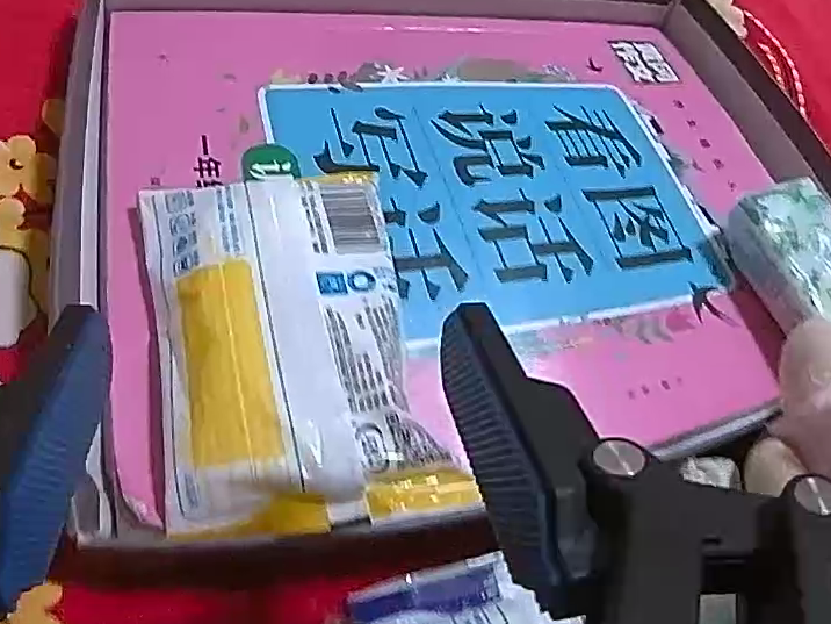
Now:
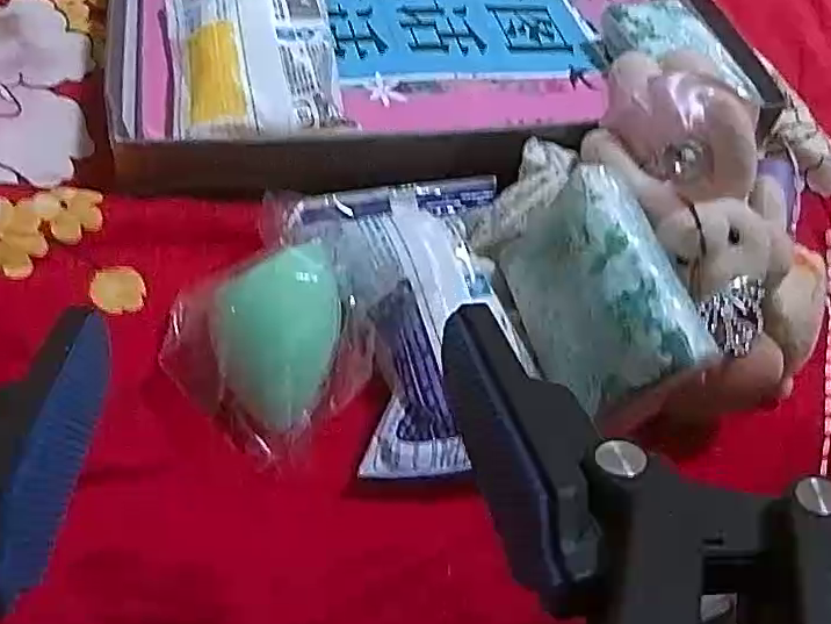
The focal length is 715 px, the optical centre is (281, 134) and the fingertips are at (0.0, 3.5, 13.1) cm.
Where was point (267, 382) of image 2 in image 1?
out of view
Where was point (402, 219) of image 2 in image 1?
[515, 609]
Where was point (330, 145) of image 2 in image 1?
[415, 533]
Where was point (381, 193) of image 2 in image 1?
[481, 562]
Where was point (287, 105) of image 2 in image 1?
[346, 432]
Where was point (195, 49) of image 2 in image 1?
[193, 310]
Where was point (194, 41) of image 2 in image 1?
[190, 291]
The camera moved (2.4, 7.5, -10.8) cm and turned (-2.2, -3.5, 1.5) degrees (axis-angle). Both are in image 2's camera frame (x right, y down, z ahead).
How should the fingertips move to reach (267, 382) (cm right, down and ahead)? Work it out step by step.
In image 1: out of view, so can't triangulate
Depth: about 19.5 cm
Right of the camera: about -0.4 cm
Down from the camera: about 7.1 cm
From the fingertips = (right, down, depth) - fingertips = (-0.4, 7.1, 19.5) - (0.0, 3.5, 13.1) = (-0.4, 3.6, 6.4) cm
Is that point where the fingertips would close? no
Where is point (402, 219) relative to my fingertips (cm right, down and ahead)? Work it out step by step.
In image 1: (515, 609)
Lens distortion: too large to triangulate
Depth: about 23.7 cm
Right of the camera = (x - centre x) * depth / focal length = (402 - 281) * 23.7 / 715 = 4.0 cm
Down from the camera = (y - centre y) * depth / focal length = (219 - 134) * 23.7 / 715 = 2.8 cm
From the fingertips = (right, down, depth) - fingertips = (4.0, 2.8, 23.7) - (0.0, 3.5, 13.1) = (4.0, -0.7, 10.6) cm
Is that point where the fingertips would close? no
